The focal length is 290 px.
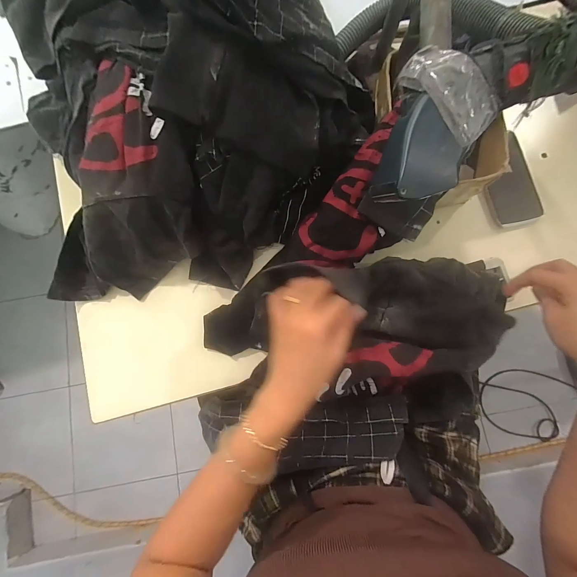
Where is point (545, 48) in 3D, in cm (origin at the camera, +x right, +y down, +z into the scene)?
(18.0, -16.8, 20.0)

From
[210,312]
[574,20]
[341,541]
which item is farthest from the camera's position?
[210,312]

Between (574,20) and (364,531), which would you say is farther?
(364,531)

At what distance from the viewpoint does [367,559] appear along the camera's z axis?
0.829ft

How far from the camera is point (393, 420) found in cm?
36.0

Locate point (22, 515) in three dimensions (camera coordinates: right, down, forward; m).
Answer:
(-0.956, 0.817, 1.026)

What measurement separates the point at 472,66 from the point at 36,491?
1.652 meters

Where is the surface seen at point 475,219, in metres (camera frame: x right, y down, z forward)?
(0.312, -0.116, 0.476)

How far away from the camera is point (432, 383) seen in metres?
0.428

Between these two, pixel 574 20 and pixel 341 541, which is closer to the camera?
pixel 574 20

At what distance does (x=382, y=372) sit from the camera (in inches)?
15.28

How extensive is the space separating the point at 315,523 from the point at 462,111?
41.5 cm

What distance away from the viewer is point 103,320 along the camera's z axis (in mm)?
462

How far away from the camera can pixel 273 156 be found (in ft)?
1.165

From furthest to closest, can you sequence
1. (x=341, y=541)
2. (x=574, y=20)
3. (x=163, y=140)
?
(x=163, y=140), (x=341, y=541), (x=574, y=20)

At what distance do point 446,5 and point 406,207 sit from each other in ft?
0.659

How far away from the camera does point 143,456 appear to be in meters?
1.064

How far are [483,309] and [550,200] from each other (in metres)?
0.248

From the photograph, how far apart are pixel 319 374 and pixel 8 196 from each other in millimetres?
1335

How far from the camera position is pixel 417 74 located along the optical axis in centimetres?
20.5

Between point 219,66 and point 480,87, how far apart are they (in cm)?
25.2

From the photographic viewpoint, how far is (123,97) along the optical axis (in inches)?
12.88

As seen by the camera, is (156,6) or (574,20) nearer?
(574,20)
